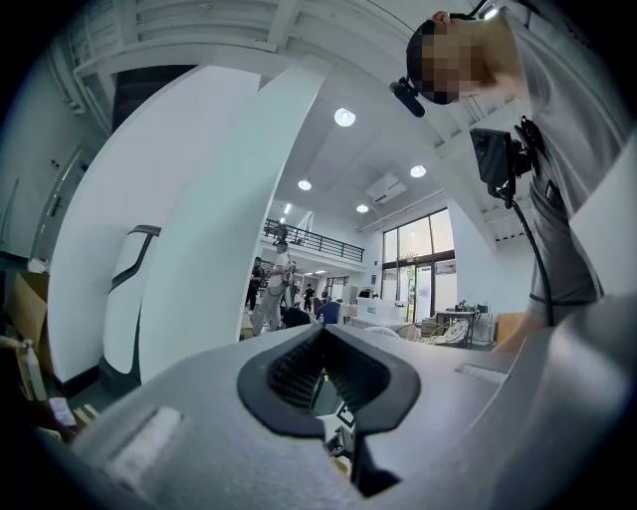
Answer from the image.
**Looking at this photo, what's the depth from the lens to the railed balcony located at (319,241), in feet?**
22.7 ft

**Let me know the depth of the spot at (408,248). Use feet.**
18.9 ft

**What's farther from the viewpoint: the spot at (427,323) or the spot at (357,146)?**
the spot at (357,146)

